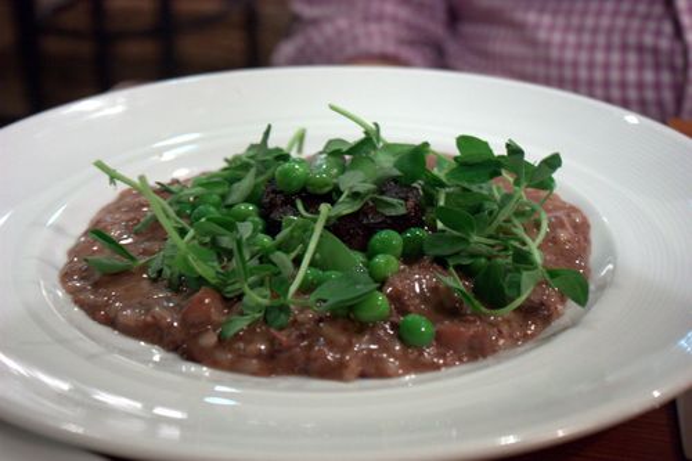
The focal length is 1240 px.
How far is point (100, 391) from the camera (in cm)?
28.7
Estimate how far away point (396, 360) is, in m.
0.31
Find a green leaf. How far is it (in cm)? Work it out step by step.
Position in the image: (343, 291)
Edge pixels: (312, 301), (372, 281)
Span in pixels = √((372 − 312)² + (301 − 281)²) = 63 px
True span ≈ 1.6 cm
Depth = focal length × true span ÷ span in pixels = 1240 × 1.6 ÷ 63 = 31.5 cm
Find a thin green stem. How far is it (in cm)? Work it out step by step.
Position in the image: (310, 248)
Edge pixels: (289, 298), (328, 204)
Span in pixels = √((328 − 289)² + (298 − 204)²) = 102 px
True span ≈ 2.8 cm
Depth = focal length × true span ÷ span in pixels = 1240 × 2.8 ÷ 102 = 34.0 cm
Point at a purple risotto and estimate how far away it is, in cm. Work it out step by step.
Position in the image: (335, 256)
Edge pixels: (61, 273), (588, 244)
Span in pixels = √((588 − 61)² + (273 − 244)²) = 528 px
True span ≈ 14.5 cm
Depth = focal length × true span ÷ span in pixels = 1240 × 14.5 ÷ 528 = 34.1 cm
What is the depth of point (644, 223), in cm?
36.7
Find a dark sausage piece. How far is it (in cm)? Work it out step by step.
Position in the image: (352, 222)
Edge pixels: (262, 209), (422, 215)
Span in pixels = √((422 − 262)² + (215 − 209)²) = 160 px
True span ≈ 4.6 cm
Depth = focal length × true span ÷ span in pixels = 1240 × 4.6 ÷ 160 = 35.6 cm
